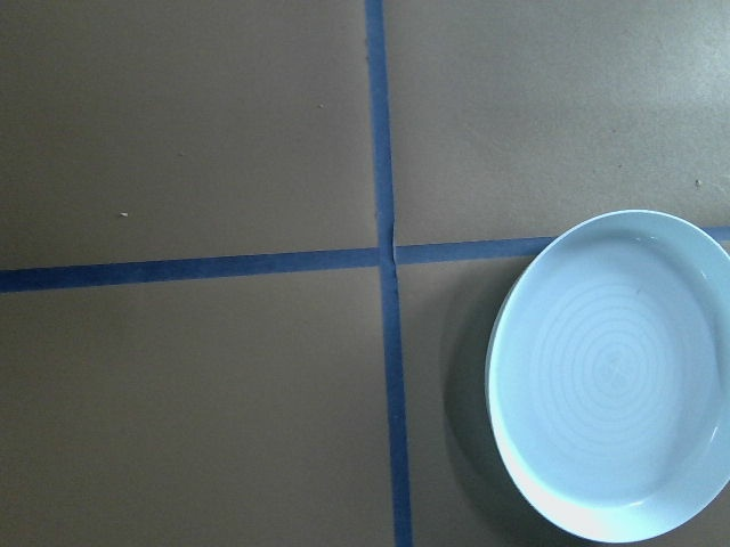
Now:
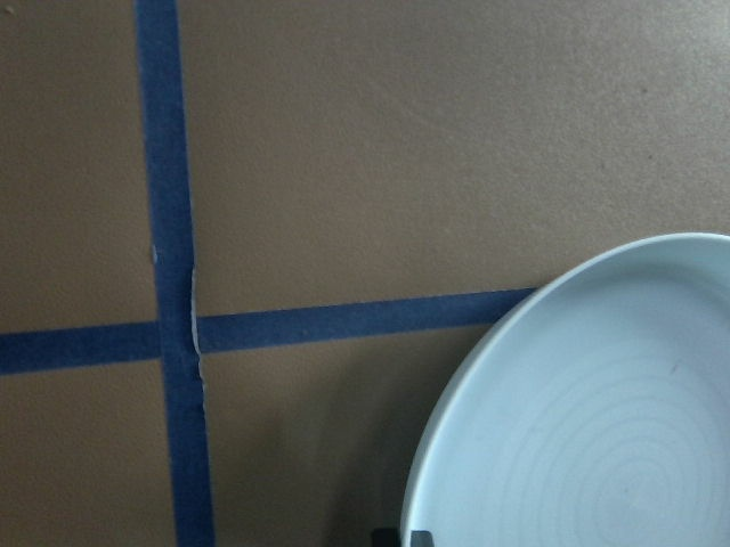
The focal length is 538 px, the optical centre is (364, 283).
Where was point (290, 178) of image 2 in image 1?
[423, 186]
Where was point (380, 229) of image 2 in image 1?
[468, 212]
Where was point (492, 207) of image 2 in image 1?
[526, 200]
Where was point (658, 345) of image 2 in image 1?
[627, 277]
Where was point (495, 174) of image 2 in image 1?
[527, 182]
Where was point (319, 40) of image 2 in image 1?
[436, 117]
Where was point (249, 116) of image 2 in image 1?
[403, 156]
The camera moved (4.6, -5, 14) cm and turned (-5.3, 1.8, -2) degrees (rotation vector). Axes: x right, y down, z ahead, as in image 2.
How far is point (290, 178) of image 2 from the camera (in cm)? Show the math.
Same point in image 1: (423, 186)
Lens distortion: small
Corrected for the turn = (423, 186) rotated by (5.3, -1.8, 2) degrees = (411, 136)
Parallax in x = 411 − 290 = 121 px
Pixels from centre = 411 − 364 = 47 px
Depth = (focal length × move right − pixels from centre × move ahead) / parallax = (538 × 4.6 − 47 × 14) / 121 = (2474.8 − 658) / 121 = 1816.8 / 121 = 15.0 cm
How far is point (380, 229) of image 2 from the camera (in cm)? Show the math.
Same point in image 1: (468, 212)
Lens distortion: small
Corrected for the turn = (468, 212) rotated by (5.3, -1.8, 2) degrees = (455, 165)
Parallax in x = 455 − 380 = 75 px
Pixels from centre = 455 − 364 = 91 px
Depth = (focal length × move right − pixels from centre × move ahead) / parallax = (538 × 4.6 − 91 × 14) / 75 = (2474.8 − 1274) / 75 = 1200.8 / 75 = 16.0 cm
